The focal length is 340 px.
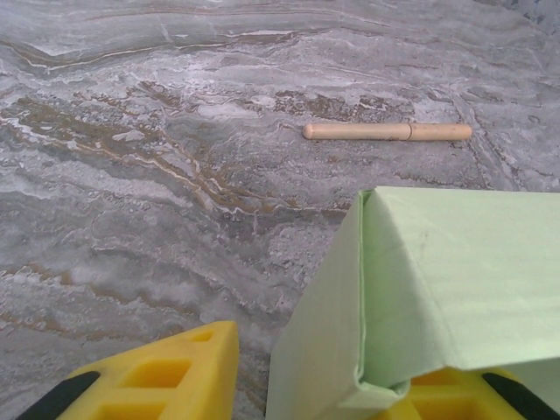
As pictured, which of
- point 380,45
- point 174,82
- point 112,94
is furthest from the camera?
point 380,45

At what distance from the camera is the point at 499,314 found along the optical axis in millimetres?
56

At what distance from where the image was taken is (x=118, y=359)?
2.69 inches

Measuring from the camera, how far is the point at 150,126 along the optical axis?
201 millimetres

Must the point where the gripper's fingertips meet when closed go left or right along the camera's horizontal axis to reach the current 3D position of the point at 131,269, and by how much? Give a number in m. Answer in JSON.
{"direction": "left", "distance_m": 0.069}

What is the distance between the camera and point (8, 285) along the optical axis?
0.443 ft

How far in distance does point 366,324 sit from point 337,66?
271mm

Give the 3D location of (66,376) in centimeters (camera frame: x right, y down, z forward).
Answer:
(-7.9, 6.0, 12.3)

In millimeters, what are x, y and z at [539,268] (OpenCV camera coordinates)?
(49, 11, 66)

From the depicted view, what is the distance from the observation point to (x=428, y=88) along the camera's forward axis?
309mm

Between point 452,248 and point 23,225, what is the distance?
0.170 meters

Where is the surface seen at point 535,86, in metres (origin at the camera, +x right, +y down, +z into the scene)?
(0.275, -0.136, 0.371)

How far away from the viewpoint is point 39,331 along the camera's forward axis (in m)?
0.129

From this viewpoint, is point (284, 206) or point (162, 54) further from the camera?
point (162, 54)

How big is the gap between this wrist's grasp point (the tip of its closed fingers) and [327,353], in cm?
2.0

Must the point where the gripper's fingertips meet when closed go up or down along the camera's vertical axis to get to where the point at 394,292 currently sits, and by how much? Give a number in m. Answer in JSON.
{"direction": "up", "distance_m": 0.021}

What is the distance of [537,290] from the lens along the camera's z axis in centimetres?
6.2

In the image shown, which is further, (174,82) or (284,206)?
(174,82)

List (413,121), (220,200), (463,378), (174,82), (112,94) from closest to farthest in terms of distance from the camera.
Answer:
1. (463,378)
2. (220,200)
3. (112,94)
4. (174,82)
5. (413,121)

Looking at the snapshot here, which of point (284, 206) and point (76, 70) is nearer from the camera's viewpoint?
point (284, 206)

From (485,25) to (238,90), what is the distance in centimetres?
38.9

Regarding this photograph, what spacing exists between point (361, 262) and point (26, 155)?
0.180 m

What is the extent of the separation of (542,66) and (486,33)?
0.077m

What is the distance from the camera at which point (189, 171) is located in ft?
0.622

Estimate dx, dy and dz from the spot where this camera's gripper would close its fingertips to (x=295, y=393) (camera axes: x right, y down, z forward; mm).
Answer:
(2, 17, 3)

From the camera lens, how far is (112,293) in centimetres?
14.3

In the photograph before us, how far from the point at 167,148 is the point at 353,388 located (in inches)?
6.74
